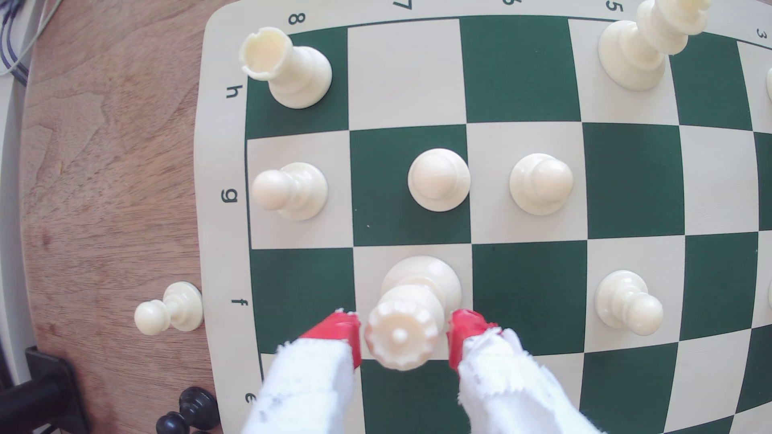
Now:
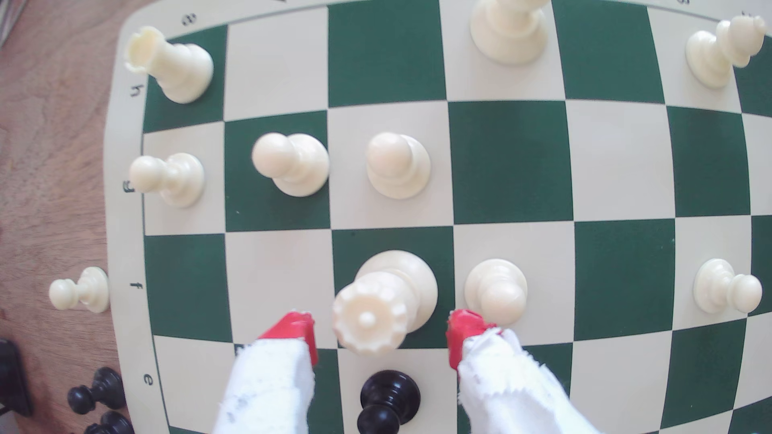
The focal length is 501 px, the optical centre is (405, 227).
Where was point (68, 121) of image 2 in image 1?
[141, 121]
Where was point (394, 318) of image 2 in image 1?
moved
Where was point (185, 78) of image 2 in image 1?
[305, 84]
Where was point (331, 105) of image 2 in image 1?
[469, 120]
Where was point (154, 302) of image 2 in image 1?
[262, 318]
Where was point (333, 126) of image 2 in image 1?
[472, 141]
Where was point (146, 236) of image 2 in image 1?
[253, 250]
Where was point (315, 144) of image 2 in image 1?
[457, 159]
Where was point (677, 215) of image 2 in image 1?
[760, 229]
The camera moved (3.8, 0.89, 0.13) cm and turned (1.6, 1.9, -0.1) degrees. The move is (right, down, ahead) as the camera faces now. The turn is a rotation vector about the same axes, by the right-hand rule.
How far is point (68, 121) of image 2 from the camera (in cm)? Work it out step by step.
Match in image 1: (141, 121)
Lens distortion: too large to triangulate
Estimated depth ≈ 16.4 cm
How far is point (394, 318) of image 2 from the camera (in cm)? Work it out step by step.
Match in image 1: it moved, so can't triangulate
Estimated depth ≈ 10.0 cm
